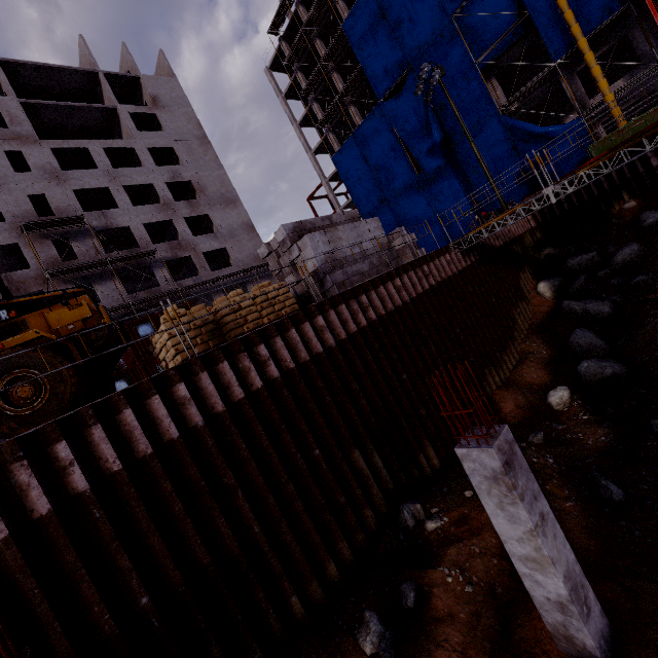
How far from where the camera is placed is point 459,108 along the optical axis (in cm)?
2736

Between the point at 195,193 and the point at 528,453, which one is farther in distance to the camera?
the point at 195,193

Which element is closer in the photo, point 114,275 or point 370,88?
point 114,275

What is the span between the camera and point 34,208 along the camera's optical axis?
2884cm

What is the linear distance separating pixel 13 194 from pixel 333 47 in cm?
3200

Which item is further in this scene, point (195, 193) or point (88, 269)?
point (195, 193)

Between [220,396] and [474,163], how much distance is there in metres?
30.1

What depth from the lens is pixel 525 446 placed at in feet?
30.3

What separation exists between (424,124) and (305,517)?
3280cm

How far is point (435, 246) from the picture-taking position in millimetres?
33125

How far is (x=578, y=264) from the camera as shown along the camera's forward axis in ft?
58.0

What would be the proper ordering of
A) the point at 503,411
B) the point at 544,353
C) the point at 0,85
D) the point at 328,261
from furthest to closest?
the point at 0,85, the point at 544,353, the point at 503,411, the point at 328,261

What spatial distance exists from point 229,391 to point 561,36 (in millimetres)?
30985

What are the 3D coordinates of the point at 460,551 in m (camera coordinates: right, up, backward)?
(2.63, -4.47, -6.61)

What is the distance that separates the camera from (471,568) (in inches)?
250

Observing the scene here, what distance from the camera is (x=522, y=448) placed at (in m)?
9.16

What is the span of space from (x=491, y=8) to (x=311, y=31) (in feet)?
65.0

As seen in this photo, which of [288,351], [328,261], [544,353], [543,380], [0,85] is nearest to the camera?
[288,351]

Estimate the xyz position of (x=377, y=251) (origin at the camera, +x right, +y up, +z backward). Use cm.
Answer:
(178, 283, -1202)

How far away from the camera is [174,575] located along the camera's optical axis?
5637 mm

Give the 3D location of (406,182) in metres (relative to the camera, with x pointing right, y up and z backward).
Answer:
(7.72, 14.57, -32.72)

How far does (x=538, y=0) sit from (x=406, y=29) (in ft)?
33.0

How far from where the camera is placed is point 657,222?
1572 cm
